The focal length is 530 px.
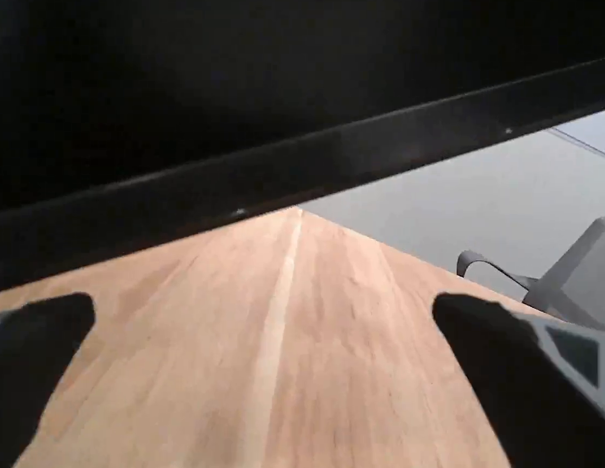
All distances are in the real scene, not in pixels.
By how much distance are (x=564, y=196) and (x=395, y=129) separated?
104.64 inches

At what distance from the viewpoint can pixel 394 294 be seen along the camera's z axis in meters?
0.454

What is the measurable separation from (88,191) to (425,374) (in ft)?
0.916

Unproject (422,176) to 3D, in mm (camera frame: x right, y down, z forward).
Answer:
(569, -259, 2476)

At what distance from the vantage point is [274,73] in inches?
3.51

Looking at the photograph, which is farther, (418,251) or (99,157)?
(418,251)

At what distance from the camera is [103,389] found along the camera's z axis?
180 millimetres

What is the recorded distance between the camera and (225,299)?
11.60 inches

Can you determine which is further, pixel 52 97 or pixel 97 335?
pixel 97 335

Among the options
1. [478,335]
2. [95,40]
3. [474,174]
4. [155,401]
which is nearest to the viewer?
[95,40]

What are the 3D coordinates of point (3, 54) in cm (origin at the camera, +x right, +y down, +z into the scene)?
(-4.4, -2.6, 7.1)

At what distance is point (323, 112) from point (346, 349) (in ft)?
0.751

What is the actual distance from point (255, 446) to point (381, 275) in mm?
325

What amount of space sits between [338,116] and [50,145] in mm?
51

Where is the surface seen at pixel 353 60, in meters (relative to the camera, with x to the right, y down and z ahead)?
(0.010, -0.031, 0.094)

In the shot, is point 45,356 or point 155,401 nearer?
point 45,356

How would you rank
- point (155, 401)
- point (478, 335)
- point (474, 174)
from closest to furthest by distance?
point (478, 335) → point (155, 401) → point (474, 174)

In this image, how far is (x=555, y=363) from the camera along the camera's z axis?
0.080 metres

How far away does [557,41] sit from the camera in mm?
111

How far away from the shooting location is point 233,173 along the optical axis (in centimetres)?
9.3

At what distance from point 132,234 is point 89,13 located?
3.7 cm

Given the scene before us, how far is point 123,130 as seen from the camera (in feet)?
0.271

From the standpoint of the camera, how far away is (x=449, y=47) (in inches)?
3.98
